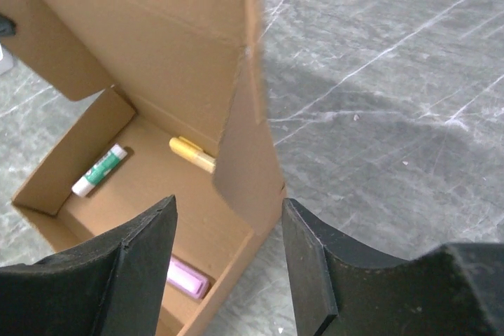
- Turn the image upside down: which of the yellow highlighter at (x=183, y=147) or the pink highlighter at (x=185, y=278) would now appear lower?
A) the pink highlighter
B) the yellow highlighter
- B)
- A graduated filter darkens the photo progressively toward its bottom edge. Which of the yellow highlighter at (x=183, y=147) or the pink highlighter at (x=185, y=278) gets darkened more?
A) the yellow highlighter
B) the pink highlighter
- B)
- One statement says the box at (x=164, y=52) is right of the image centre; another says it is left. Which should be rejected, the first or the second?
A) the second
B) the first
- B)
